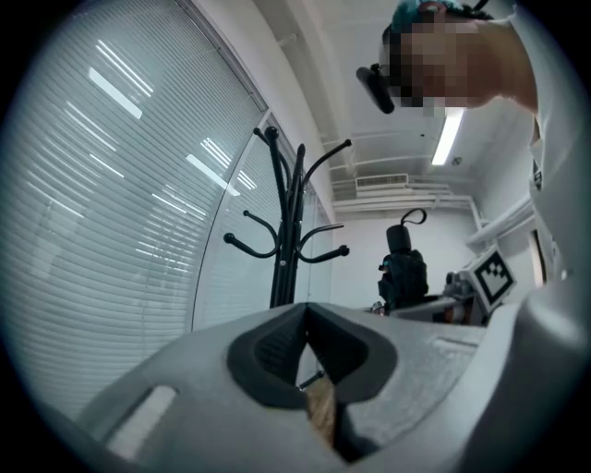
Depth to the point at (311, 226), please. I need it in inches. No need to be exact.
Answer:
Roughly 62 in from the viewpoint.
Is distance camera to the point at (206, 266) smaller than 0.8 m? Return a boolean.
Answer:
true
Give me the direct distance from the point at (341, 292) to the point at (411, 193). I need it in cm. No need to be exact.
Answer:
Around 215 cm, point to point.
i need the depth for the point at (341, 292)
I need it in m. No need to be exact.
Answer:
Maybe 2.24 m.
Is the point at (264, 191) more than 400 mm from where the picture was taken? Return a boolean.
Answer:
true
